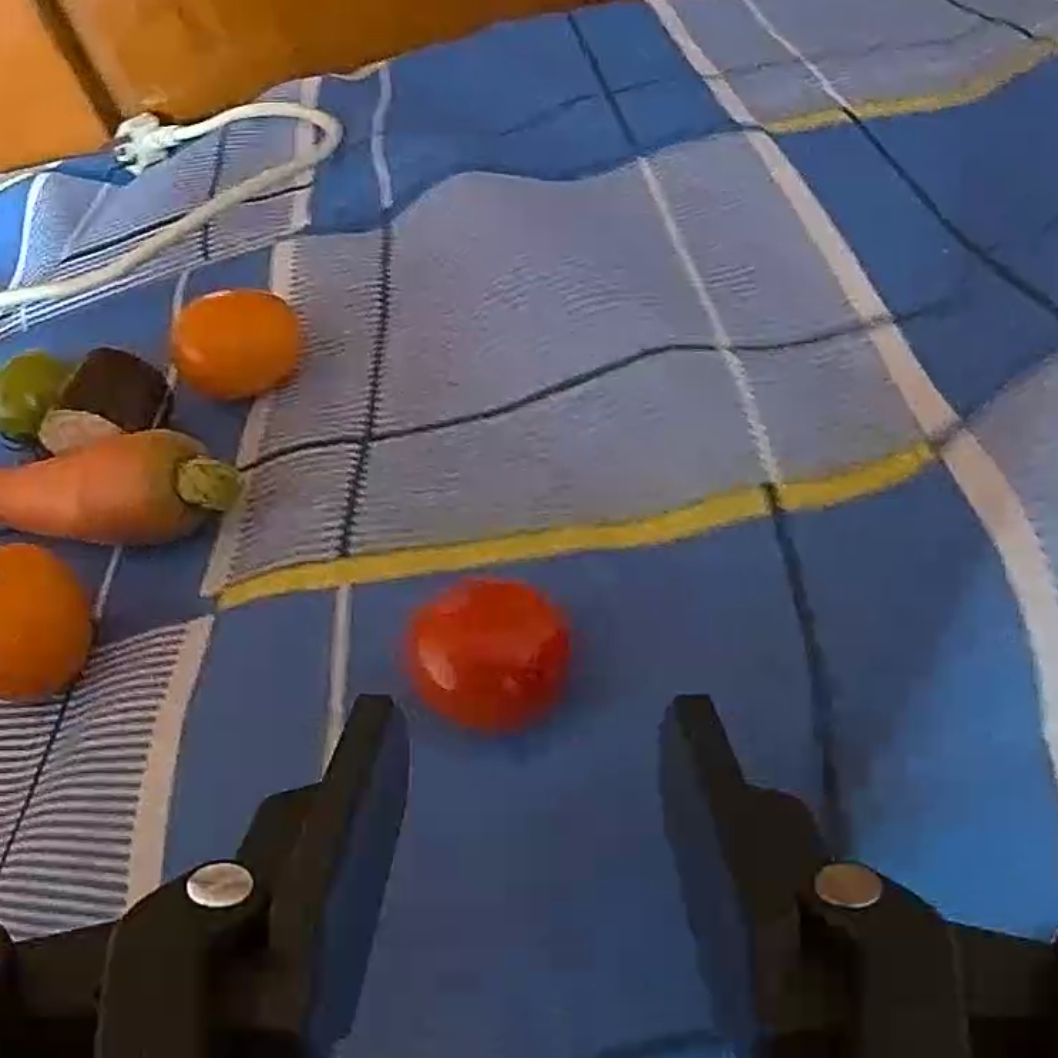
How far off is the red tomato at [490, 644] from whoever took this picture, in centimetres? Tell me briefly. The depth is 15.1 cm.
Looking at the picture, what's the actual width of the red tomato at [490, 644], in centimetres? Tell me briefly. 3.0 cm
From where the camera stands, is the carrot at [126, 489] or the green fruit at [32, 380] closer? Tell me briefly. The carrot is the nearer one.
